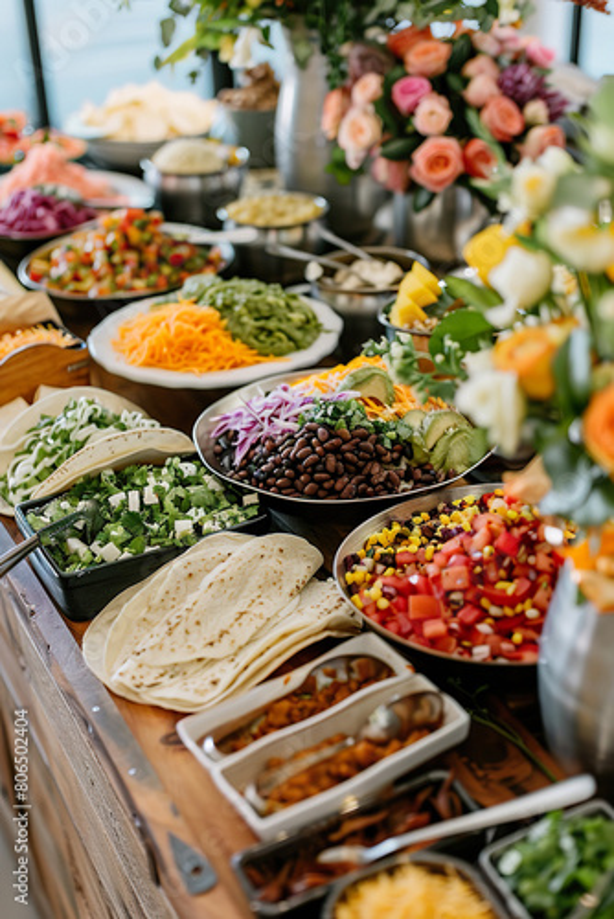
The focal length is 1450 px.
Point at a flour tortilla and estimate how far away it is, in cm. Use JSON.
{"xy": [247, 658], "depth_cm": 118.5}
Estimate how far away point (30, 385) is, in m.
1.603
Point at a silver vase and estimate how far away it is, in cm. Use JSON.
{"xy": [315, 146], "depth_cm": 201.4}
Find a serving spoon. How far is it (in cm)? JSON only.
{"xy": [469, 820], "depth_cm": 101.4}
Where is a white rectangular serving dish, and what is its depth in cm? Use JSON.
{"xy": [318, 732], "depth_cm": 109.5}
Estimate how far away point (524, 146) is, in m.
1.766
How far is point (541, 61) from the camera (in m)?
1.828
